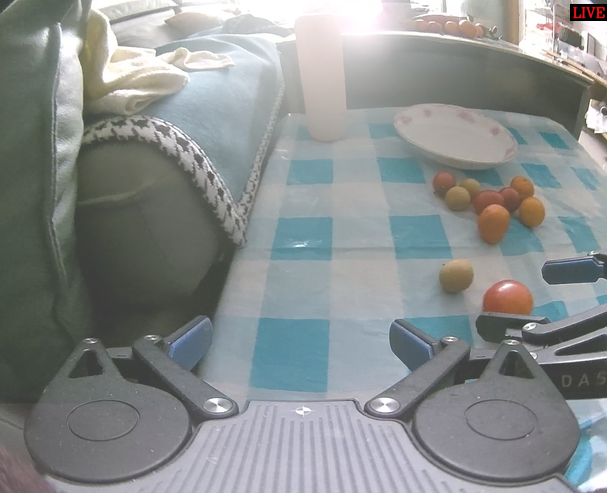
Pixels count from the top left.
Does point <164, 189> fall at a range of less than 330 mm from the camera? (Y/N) Y
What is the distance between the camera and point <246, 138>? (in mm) 267 mm
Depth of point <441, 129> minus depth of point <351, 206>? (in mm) 68 mm
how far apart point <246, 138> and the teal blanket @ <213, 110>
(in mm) 59 mm
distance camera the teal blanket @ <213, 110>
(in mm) 212 mm
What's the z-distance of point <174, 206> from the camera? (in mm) 179 mm
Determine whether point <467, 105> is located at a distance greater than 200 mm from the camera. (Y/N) Y
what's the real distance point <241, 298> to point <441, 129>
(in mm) 350 mm
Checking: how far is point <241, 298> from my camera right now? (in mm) 224 mm
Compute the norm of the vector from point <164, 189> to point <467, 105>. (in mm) 484 mm
